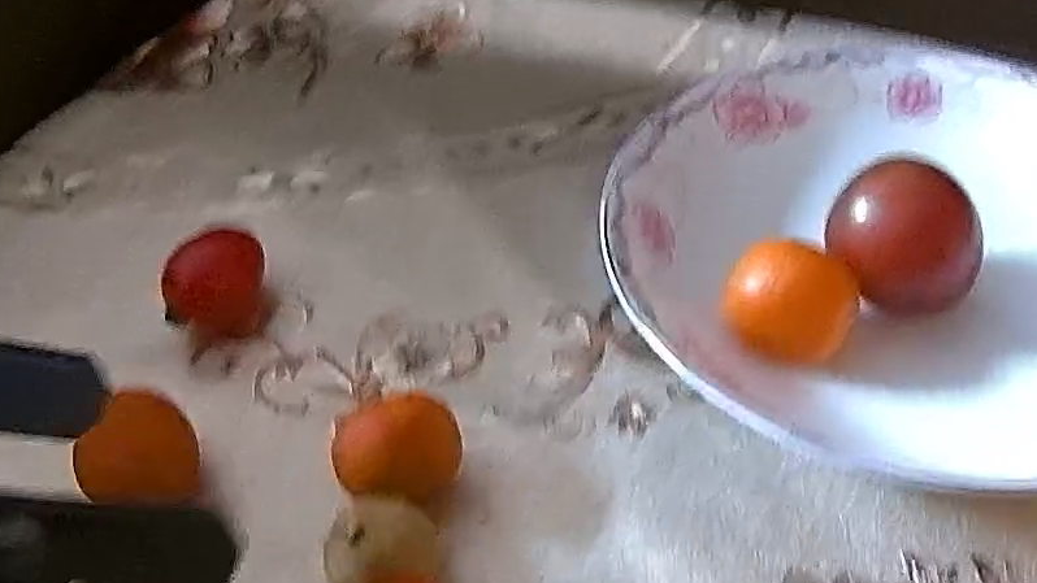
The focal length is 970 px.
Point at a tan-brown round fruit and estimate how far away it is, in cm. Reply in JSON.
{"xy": [380, 540], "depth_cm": 20.3}
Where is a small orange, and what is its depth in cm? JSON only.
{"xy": [789, 300], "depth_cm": 23.5}
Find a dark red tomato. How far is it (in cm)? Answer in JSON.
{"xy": [903, 235], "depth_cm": 23.6}
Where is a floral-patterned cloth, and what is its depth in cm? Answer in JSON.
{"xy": [585, 135], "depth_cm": 33.6}
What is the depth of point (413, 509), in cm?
21.3
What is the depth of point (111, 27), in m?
0.401
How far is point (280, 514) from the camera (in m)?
0.236
